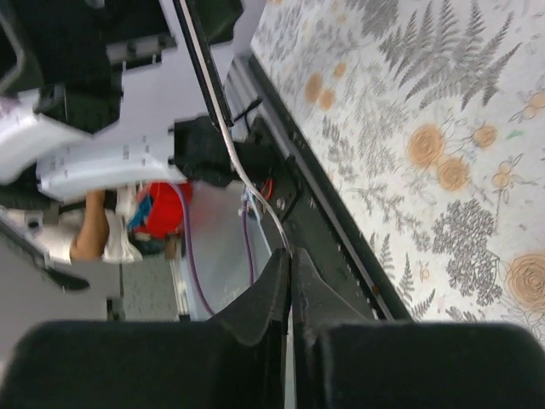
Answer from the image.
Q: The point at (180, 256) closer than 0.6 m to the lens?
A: No.
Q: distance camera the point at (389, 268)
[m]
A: Approximately 0.357 m.
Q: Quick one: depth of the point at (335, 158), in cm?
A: Close to 44.9 cm.
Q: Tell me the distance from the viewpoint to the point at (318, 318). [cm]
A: Depth: 7.7 cm.
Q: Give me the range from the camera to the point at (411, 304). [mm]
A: The camera is 331 mm from the point at (411, 304).
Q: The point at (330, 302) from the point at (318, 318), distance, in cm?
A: approx 1.1 cm
